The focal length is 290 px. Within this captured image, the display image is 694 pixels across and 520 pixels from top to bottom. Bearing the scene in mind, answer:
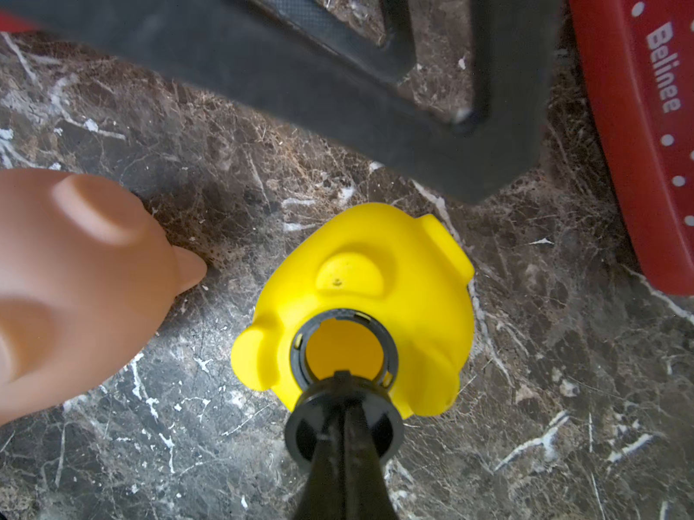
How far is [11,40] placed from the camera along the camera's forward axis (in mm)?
195

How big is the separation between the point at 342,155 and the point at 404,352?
14.1 cm

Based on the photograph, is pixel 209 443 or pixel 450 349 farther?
pixel 209 443

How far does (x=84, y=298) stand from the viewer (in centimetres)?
12.1

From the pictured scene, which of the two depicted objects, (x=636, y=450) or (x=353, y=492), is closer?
(x=353, y=492)

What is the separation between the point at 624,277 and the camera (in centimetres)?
22.8

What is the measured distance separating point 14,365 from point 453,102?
0.877ft

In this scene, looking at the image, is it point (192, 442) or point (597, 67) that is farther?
point (192, 442)

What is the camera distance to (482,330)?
22.5 centimetres

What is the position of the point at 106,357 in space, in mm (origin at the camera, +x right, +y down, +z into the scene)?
(-114, 43, 137)

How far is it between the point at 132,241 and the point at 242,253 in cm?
7.9

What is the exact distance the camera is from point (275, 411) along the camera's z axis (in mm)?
221

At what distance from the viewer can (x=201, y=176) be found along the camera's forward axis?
207 mm

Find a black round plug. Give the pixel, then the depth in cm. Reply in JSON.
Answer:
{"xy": [303, 432], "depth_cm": 9.2}

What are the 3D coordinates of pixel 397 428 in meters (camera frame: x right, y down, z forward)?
(0.016, 0.050, 0.092)

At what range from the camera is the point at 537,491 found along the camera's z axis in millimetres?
236

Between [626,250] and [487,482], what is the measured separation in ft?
0.657

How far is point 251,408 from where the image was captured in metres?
0.220
